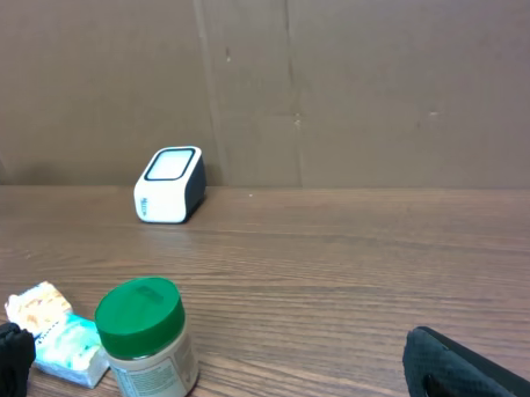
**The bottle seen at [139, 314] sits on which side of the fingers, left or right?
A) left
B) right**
A

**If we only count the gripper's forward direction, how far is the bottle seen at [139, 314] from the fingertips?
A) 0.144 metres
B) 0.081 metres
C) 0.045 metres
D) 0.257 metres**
A

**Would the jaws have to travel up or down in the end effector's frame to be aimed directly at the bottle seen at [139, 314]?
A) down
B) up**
A

